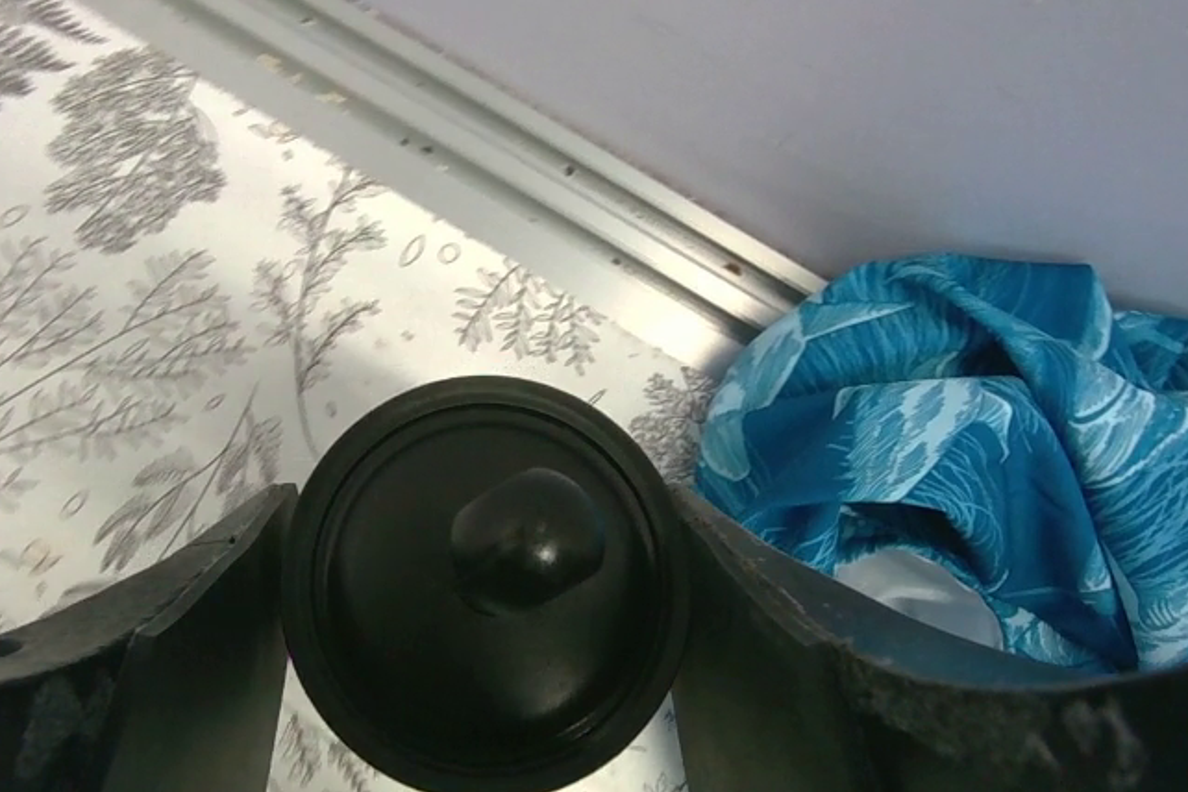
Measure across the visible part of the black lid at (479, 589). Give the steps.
True size ~ 5.8 cm
Edge pixels: (285, 589), (685, 589)
Size in pixels = 685 - 285 = 400 px
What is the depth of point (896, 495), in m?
0.177
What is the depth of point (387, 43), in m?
0.279
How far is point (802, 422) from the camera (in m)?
0.202
